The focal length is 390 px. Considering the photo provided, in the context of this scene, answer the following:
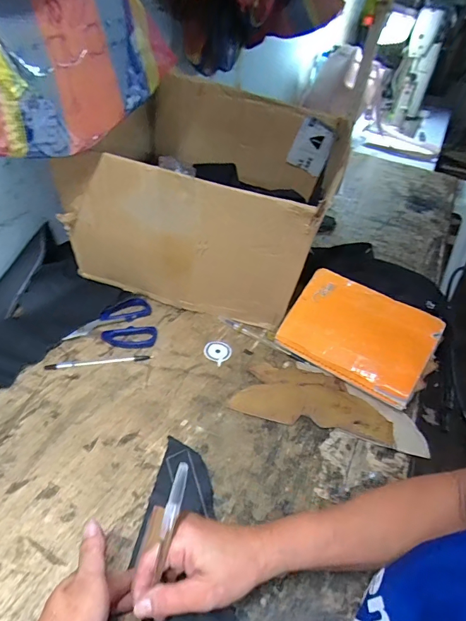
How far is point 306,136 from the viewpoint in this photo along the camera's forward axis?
71.0cm

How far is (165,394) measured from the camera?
0.516 m

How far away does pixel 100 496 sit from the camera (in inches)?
16.19

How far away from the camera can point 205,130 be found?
740 mm

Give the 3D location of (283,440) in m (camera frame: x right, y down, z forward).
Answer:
(0.062, 0.159, 0.482)

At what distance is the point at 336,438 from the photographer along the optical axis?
0.493 m

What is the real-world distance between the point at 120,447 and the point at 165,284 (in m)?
0.250

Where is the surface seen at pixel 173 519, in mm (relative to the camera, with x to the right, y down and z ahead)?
(-45, 158, 297)

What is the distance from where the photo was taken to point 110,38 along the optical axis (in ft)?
1.404

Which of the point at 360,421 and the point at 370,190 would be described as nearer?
the point at 360,421

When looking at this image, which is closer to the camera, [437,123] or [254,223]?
[254,223]

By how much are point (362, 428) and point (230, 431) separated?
168mm

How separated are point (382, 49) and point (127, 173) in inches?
53.03

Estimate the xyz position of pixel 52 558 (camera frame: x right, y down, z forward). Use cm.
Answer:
(-16.7, 23.0, 36.5)

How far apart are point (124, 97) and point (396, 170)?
0.981 meters

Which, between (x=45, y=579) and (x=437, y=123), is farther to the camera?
(x=437, y=123)

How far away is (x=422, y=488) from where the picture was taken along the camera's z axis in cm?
35.7

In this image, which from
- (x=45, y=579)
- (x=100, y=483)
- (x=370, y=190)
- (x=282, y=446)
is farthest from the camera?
(x=370, y=190)

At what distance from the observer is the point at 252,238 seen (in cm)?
50.3

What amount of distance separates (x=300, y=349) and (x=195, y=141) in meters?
0.457

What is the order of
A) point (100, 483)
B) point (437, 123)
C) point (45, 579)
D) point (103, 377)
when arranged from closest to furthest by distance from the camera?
1. point (45, 579)
2. point (100, 483)
3. point (103, 377)
4. point (437, 123)

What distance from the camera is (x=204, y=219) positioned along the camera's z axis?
495mm

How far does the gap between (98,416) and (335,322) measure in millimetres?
350
